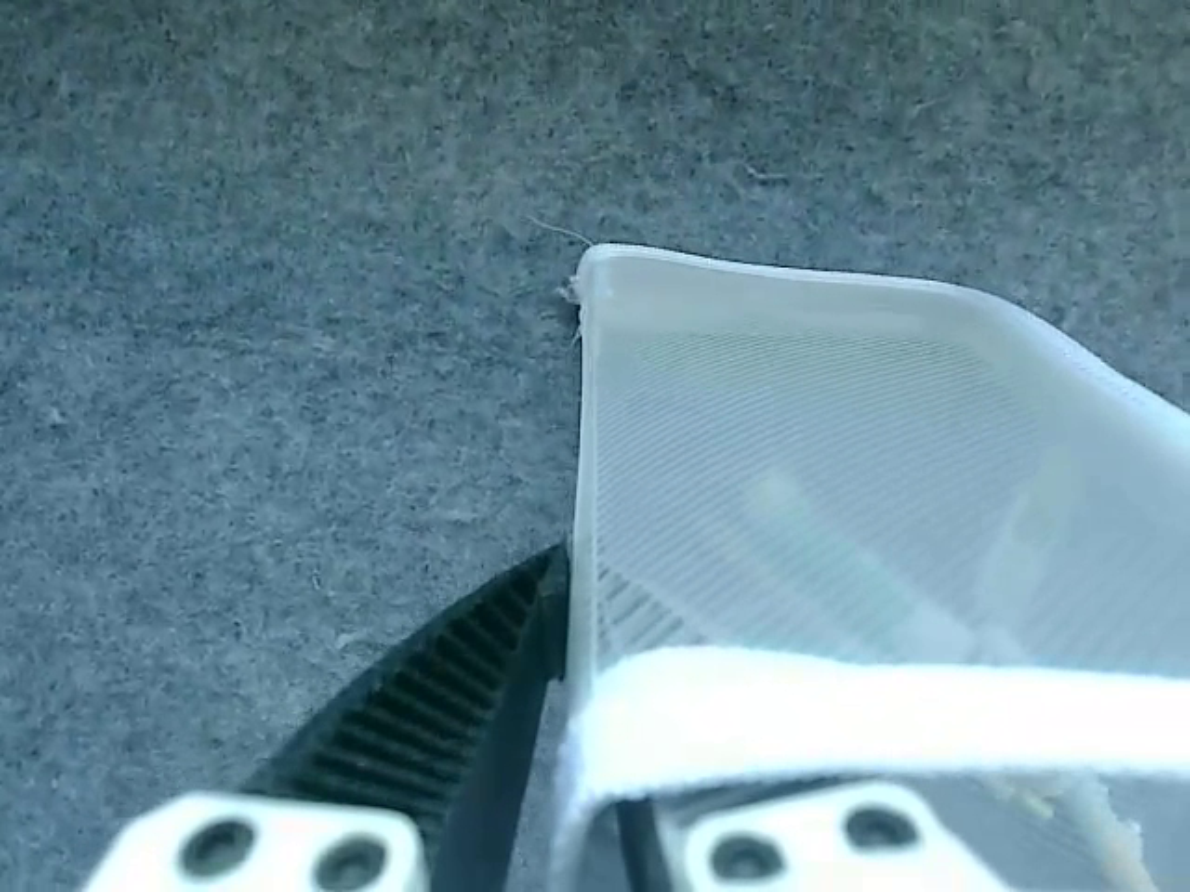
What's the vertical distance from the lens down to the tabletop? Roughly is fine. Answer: Roughly 11 inches.
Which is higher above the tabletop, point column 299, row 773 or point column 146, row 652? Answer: Point column 299, row 773.
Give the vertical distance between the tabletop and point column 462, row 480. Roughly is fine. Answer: Roughly 0 inches.
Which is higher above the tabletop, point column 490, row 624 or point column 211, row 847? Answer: Point column 211, row 847.
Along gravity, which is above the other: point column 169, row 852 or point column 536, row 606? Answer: Point column 169, row 852.
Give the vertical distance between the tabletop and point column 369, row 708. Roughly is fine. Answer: Roughly 7 inches.
